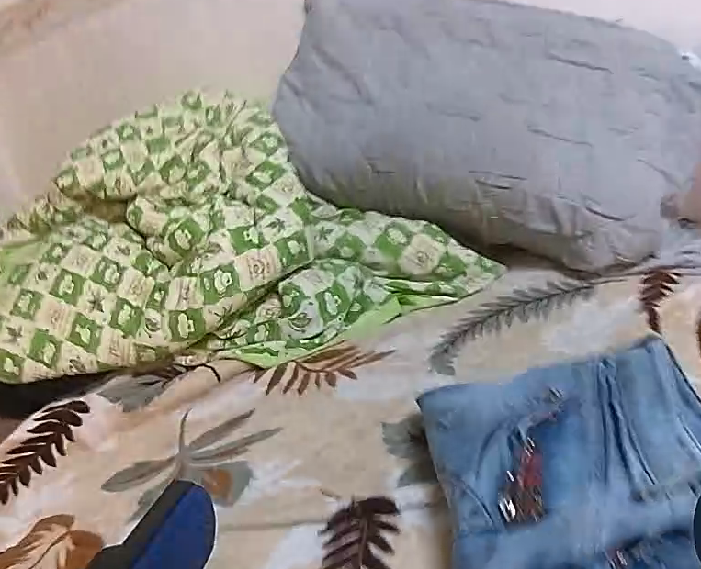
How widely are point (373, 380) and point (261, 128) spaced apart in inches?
15.25

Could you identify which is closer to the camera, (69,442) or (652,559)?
(652,559)

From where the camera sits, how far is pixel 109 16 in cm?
95.4

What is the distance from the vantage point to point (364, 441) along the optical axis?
1.591 feet

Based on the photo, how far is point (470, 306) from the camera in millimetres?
644

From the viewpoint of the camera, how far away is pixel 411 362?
1.879ft

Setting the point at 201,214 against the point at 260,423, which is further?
the point at 201,214

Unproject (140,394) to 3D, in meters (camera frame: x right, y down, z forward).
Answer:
(-0.233, 0.114, 0.578)

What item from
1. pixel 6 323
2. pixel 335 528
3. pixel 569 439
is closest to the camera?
pixel 569 439

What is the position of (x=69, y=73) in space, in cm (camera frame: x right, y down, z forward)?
(-59.9, -43.7, 101.2)

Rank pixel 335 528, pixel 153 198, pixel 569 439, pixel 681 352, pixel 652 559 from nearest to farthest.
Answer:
pixel 652 559 < pixel 569 439 < pixel 335 528 < pixel 681 352 < pixel 153 198

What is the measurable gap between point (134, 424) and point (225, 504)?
166 millimetres

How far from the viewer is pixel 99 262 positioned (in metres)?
0.65

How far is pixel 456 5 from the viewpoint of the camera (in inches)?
28.51

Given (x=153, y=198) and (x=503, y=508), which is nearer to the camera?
(x=503, y=508)

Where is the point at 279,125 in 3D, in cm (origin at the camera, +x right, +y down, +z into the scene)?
(-10.4, -22.3, 76.9)

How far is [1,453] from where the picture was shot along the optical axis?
50.7cm

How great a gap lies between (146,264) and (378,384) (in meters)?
0.32

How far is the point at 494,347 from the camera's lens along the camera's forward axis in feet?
1.86

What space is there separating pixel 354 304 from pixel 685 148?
1.600ft

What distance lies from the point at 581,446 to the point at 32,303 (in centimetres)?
61.5

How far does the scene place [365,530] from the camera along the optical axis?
39.6 centimetres

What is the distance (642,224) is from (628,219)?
20 mm
